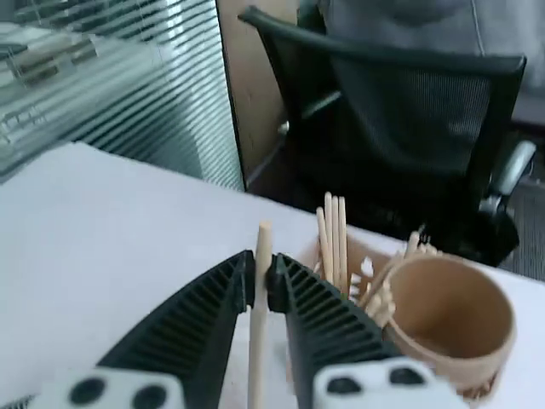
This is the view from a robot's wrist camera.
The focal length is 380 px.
Q: camera to pixel x=33, y=51 distance pls
Reply in plain English.
A: 70.0cm or so.
Q: camera to pixel x=464, y=76 distance pls
Reply in plain English.
A: 53.4cm or so.
Q: camera to pixel x=309, y=354 distance pls
Reply in plain English.
A: 8.8cm or so.
Q: camera to the black office chair at x=400, y=111 distance pls
Reply in plain English.
A: 69.3cm or so.
Q: camera to pixel x=452, y=125 distance pls
Reply in plain English.
A: 64.3cm or so.
